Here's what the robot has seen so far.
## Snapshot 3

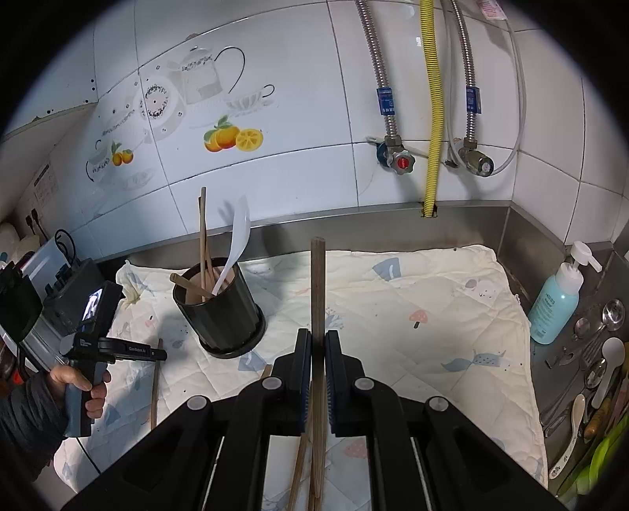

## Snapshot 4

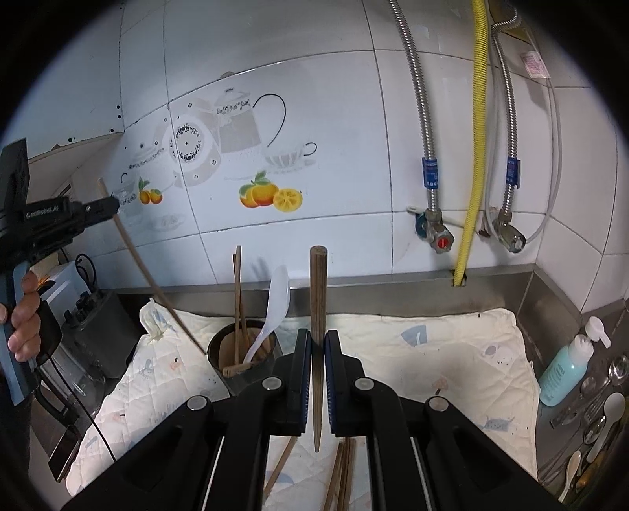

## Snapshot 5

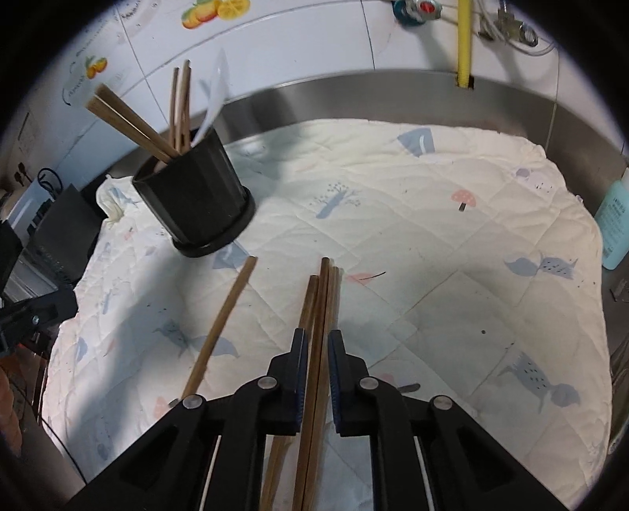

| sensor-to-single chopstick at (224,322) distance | 0.19 meters |
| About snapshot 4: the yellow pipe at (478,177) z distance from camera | 0.26 meters |
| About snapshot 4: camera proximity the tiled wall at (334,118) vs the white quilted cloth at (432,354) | The tiled wall |
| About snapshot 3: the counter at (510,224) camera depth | 0.35 meters |
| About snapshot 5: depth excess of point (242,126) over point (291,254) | 0.07 meters |
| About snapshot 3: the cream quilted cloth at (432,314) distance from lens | 0.32 meters |
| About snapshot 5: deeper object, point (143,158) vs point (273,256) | Point (143,158) |
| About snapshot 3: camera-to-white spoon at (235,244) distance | 0.31 meters |
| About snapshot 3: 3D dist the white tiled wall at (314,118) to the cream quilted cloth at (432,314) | 0.34 meters |
